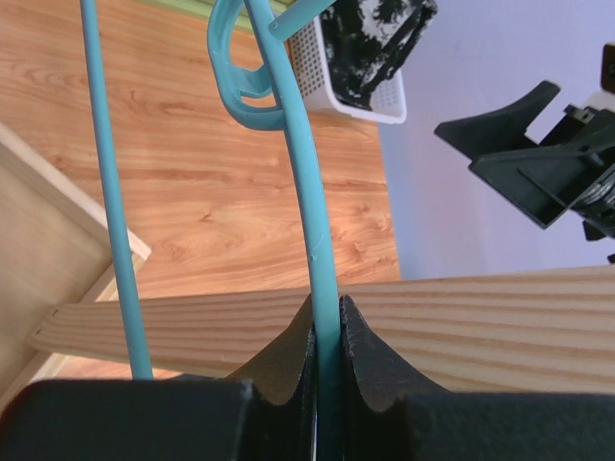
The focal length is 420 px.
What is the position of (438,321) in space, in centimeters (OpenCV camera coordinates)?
(4.8, 3.3, 15.0)

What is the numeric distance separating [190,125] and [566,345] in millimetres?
583

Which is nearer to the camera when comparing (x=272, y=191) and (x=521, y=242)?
(x=272, y=191)

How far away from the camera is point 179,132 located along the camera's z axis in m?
0.598

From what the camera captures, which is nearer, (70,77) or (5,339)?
(5,339)

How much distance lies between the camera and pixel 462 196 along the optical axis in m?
0.903

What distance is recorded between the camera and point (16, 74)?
462 millimetres

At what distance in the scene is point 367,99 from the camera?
882 mm

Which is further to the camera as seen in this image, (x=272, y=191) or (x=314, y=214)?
(x=272, y=191)

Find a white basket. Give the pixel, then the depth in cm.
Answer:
(322, 81), 71.0 cm

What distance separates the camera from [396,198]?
100.5cm

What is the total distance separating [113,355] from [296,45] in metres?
0.637

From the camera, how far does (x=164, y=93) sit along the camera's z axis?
23.18 inches

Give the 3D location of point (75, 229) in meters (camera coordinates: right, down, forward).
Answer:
(-0.260, -0.001, 0.477)

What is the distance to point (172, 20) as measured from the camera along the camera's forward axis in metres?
0.613

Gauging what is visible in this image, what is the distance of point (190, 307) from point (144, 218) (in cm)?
31.5

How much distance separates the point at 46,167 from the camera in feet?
1.384

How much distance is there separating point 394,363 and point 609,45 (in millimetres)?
390
